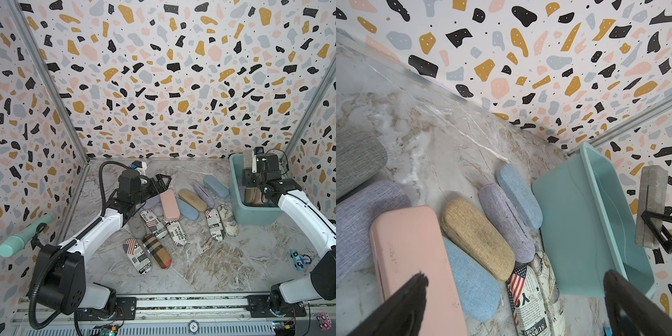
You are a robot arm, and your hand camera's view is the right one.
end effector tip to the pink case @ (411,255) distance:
16.0 cm.
